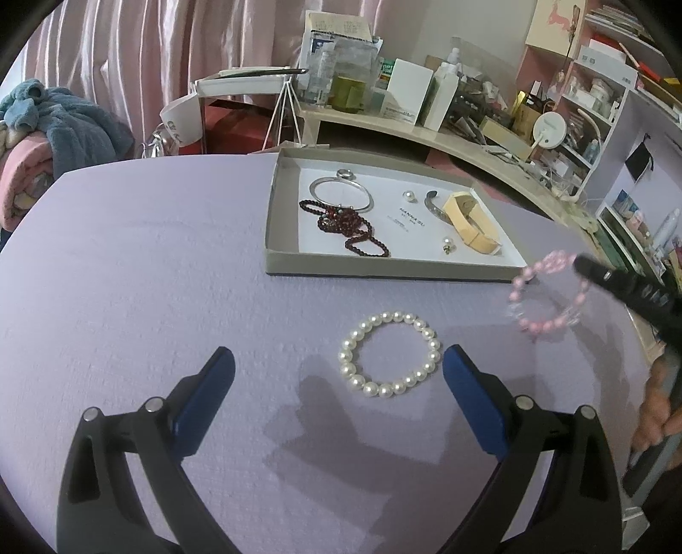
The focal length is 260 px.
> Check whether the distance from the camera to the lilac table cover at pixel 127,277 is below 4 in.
Nope
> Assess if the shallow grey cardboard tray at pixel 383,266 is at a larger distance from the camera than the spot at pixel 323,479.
Yep
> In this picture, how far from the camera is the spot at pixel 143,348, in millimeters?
138 mm.
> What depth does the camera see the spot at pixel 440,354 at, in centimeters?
Its depth is about 17.8 cm.
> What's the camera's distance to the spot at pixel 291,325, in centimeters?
Its depth is about 17.6 cm.
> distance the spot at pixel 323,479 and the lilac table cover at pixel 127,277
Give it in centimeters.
Estimated: 21.1 cm.
